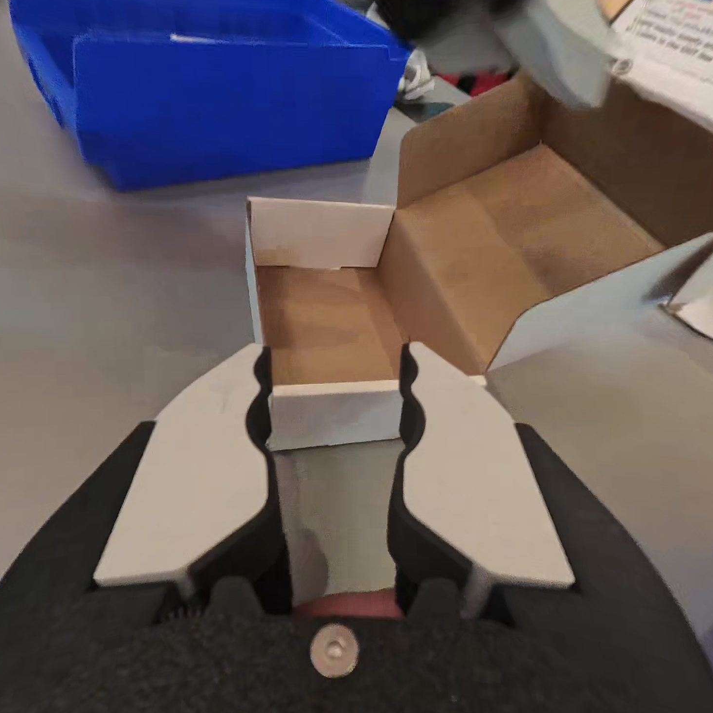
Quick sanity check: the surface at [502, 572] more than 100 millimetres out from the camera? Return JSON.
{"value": false}
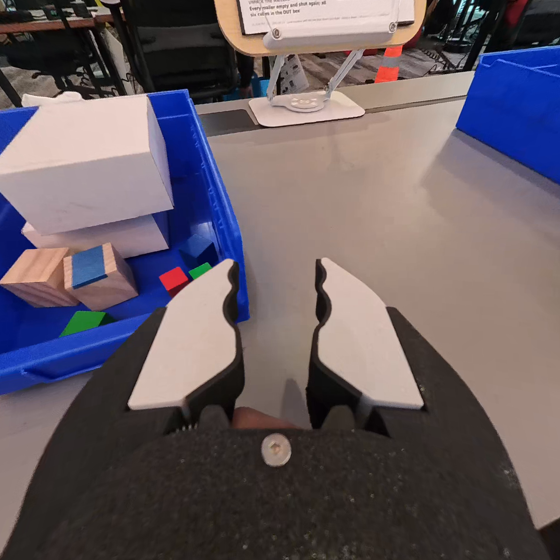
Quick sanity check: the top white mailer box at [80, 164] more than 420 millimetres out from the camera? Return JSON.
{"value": false}
